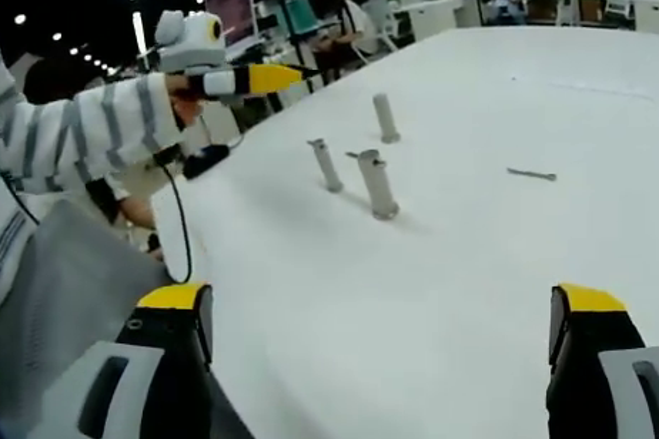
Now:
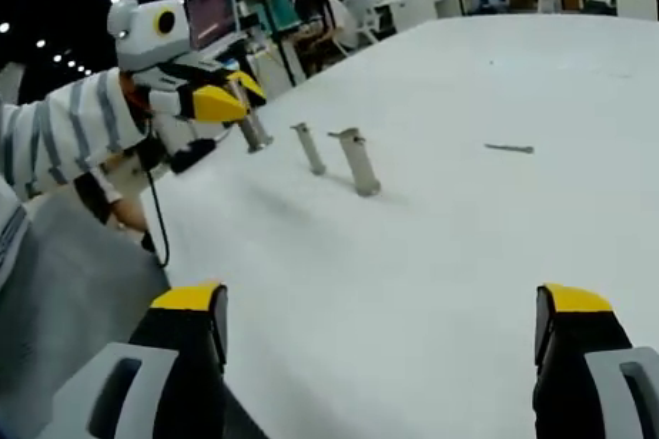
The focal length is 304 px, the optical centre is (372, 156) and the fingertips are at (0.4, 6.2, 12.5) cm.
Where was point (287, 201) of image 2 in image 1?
[302, 216]
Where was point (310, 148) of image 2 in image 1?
[326, 165]
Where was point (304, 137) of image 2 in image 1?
[321, 153]
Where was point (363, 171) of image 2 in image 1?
[380, 194]
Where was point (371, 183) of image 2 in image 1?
[389, 206]
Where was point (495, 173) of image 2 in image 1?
[514, 198]
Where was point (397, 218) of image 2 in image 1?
[414, 242]
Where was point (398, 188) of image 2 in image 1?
[416, 213]
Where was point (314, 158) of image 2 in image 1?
[331, 176]
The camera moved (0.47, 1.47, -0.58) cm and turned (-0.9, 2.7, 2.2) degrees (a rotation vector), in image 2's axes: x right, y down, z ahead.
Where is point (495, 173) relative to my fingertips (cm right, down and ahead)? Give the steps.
Match in image 1: (514, 198)
Lens distortion: too large to triangulate
Estimated depth ≈ 26.3 cm
Right of the camera ≈ 11.3 cm
Down from the camera ≈ 1.6 cm
Offset = (right, down, depth) - fingertips = (11.3, 1.6, 26.3) - (0.4, 6.2, 12.5) = (10.9, -4.6, 13.8) cm
Between the fingers? no
